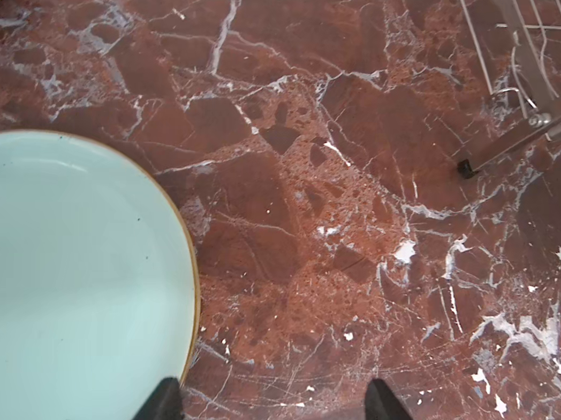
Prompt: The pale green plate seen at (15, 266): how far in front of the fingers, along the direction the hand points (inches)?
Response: 4.3 in forward.

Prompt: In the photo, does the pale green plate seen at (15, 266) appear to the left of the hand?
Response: yes

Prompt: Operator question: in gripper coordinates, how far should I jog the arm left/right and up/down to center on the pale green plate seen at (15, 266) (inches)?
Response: 6.1 in left / 1.6 in down.

